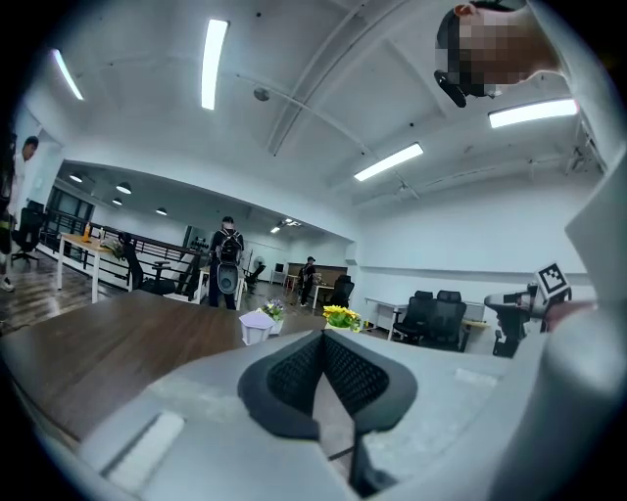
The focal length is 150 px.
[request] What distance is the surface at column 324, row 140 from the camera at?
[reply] 229.7 cm
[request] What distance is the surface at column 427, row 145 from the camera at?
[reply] 168.7 cm
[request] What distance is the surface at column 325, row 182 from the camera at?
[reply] 343.3 cm
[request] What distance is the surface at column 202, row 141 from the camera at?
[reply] 199.8 cm
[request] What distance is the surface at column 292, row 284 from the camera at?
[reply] 523.3 cm
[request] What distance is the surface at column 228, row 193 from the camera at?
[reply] 237.2 cm
